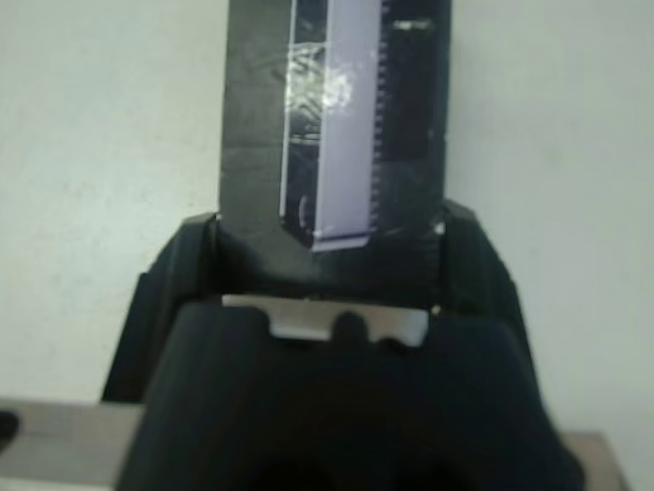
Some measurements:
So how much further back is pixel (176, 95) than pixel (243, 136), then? Approximately 4.4 cm.
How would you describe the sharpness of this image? The image is somewhat blurry, particularly in the foreground.
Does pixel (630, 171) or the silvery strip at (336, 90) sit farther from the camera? Pixel (630, 171).
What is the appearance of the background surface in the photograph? A plain, pale, off-white surface
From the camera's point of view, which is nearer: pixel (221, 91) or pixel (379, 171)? Pixel (379, 171).
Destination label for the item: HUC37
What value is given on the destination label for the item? The destination label gives the value HUC37.
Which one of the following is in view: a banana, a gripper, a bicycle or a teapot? Gripper
